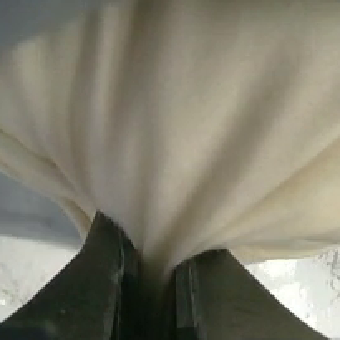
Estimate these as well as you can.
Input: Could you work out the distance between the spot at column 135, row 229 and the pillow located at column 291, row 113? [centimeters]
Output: approx. 3.3 centimeters
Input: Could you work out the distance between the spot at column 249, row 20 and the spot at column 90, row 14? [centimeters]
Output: approx. 2.8 centimeters
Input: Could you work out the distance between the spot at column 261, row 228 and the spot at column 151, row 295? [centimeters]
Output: approx. 2.7 centimeters
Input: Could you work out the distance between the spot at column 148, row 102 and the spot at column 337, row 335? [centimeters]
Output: approx. 21.5 centimeters
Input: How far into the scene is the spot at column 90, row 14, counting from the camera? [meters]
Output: approx. 0.114 meters
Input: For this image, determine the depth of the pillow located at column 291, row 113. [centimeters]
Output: approx. 10.7 centimeters
